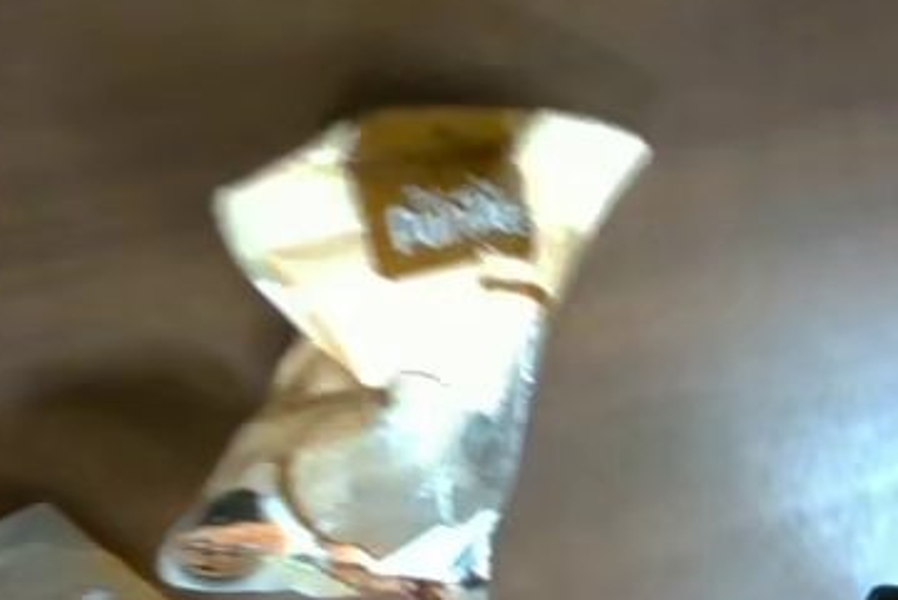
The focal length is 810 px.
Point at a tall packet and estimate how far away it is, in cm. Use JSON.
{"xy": [409, 230], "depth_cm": 26.3}
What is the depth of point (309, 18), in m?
0.293
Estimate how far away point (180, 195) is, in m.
0.301
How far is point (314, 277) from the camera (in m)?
0.265
